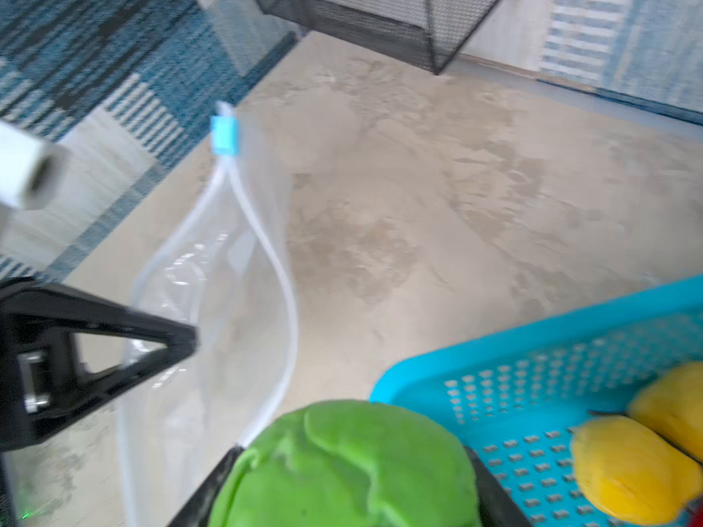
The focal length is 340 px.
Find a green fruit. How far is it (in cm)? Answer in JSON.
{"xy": [349, 492], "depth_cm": 6.5}
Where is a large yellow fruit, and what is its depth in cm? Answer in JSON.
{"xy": [699, 405], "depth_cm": 19.4}
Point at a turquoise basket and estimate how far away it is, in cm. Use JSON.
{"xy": [511, 387], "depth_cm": 21.9}
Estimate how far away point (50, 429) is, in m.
0.159
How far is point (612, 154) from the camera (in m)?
0.326
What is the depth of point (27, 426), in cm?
15.2
